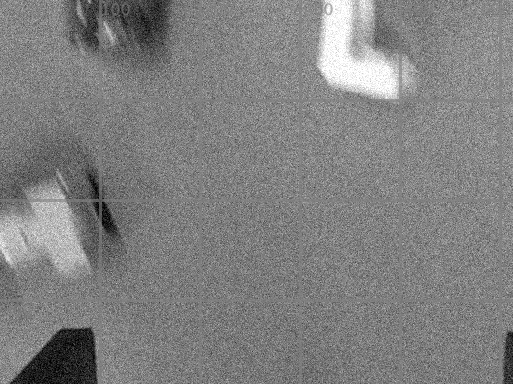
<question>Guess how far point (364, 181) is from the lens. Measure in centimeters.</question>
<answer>25.4 centimetres</answer>
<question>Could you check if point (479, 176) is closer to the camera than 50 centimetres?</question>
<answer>yes</answer>
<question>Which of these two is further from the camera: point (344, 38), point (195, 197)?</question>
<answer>point (195, 197)</answer>
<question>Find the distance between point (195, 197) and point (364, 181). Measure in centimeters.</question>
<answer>6.8 centimetres</answer>
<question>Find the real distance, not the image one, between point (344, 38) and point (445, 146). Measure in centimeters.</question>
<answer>5.6 centimetres</answer>
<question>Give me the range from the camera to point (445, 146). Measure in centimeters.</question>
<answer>23.9 centimetres</answer>
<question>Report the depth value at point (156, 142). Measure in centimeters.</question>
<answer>27.8 centimetres</answer>
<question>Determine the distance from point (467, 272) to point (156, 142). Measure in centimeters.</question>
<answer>12.9 centimetres</answer>
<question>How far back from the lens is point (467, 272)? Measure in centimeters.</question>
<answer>25.2 centimetres</answer>
